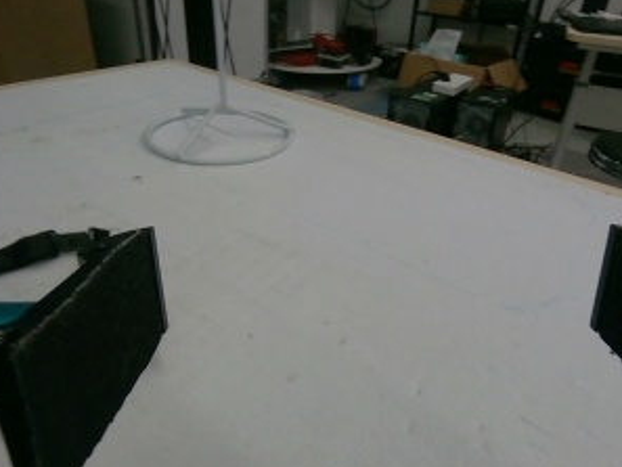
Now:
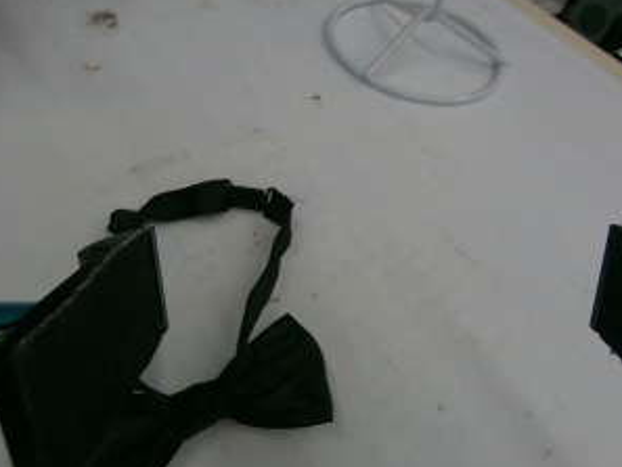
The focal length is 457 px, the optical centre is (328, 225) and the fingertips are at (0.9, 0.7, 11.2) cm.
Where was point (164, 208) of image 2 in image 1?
out of view
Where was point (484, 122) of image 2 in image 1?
[280, 165]
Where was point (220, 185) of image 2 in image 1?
[46, 236]
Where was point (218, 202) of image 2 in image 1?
[46, 248]
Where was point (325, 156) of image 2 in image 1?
[146, 209]
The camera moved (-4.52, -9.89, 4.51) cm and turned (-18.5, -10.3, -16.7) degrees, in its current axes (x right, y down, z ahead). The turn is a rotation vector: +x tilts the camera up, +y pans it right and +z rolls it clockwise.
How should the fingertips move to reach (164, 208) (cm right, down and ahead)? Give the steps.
In image 1: out of view, so can't triangulate
Depth ≈ 21.2 cm
Right of the camera = (x - centre x) × depth / focal length = (164 - 328) × 21.2 / 457 = -7.6 cm
Down from the camera = (y - centre y) × depth / focal length = (208 - 225) × 21.2 / 457 = -0.8 cm
From the fingertips = (right, down, depth) - fingertips = (-7.6, -0.8, 21.2) - (0.9, 0.7, 11.2) = (-8.5, -1.5, 10.0) cm
Would closing now pinch that exact spot? no
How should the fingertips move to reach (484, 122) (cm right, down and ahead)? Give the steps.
In image 1: (280, 165)
Lens distortion: small
Without the rotation = (280, 165) rotated by (18.5, 10.3, 16.7) degrees = (406, 4)
Parallax in y = 4 - 122 = -118 px
Pixels from centre = 4 - 225 = -221 px
Depth = (focal length × move down - pixels from centre × move ahead) / parallax = (457 × (-9.89) - (-221) × 4.51) / (-118) = (-4519.73 - (-996.71)) / (-118) = -3523.02 / (-118) = 29.9 cm
Right of the camera ≈ 10.3 cm
Down from the camera ≈ -6.8 cm
From the fingertips = (right, down, depth) - fingertips = (10.3, -6.8, 29.9) - (0.9, 0.7, 11.2) = (9.4, -7.5, 18.7) cm
Would closing now pinch that exact spot? no
